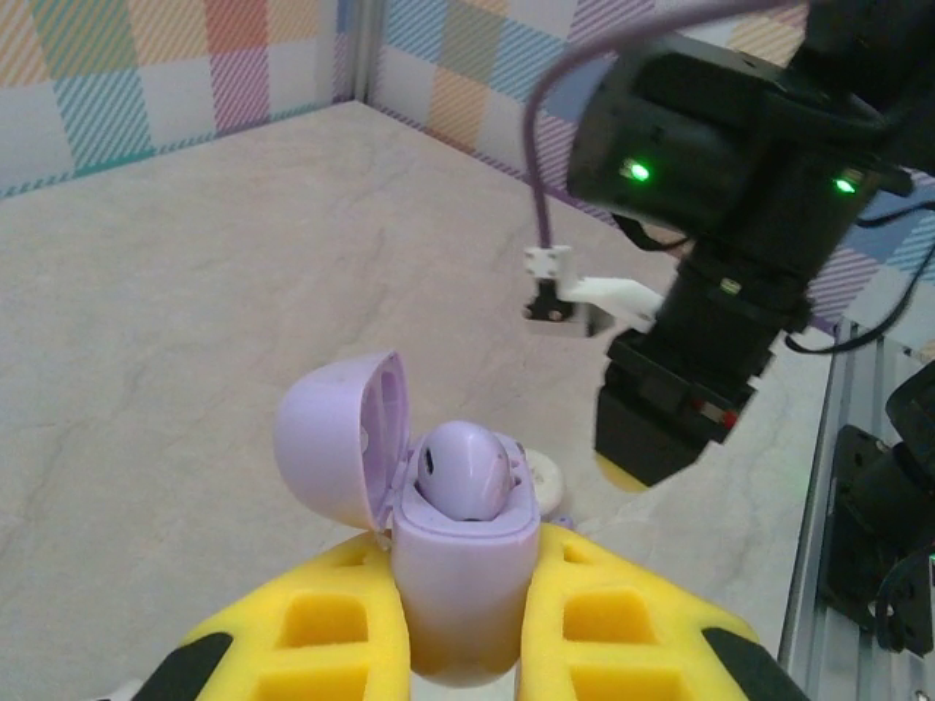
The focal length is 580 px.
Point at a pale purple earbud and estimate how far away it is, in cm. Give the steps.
Position in the image: (465, 481)
Edges: (464, 422), (464, 520)
Size in pixels = 520 - 422 = 98 px
Real size ≈ 1.3 cm
Distance = focal length × real size / size in pixels = 580 × 1.3 / 98 = 7.7 cm
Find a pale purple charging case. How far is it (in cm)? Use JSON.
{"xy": [345, 449], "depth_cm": 6.9}
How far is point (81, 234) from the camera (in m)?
0.497
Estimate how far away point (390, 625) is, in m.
0.063
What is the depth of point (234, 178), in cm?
61.5
